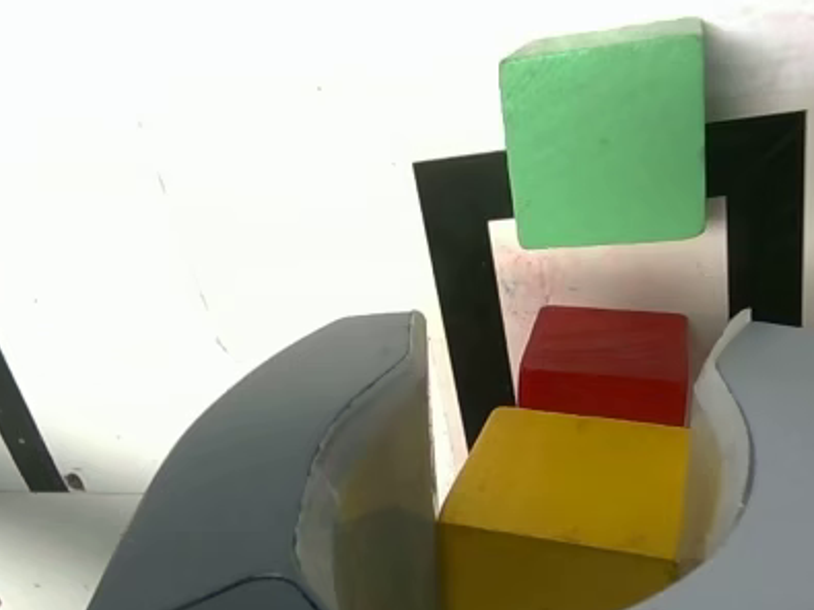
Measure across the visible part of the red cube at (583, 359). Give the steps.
True size ≈ 3.9 cm
Opposite edges: (523, 353), (689, 370)
Size in the image = sqrt((689 - 523)^2 + (370 - 353)^2) = 167 px
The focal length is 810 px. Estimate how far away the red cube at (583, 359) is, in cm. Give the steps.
Distance = focal length * true size / size in the image = 810 * 3.9 / 167 = 18.9 cm
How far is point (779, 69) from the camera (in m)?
0.183
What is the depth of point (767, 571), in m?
0.066
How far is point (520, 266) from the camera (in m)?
0.223
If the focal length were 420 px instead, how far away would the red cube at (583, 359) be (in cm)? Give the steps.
Distance = focal length * true size / size in the image = 420 * 3.9 / 167 = 9.8 cm
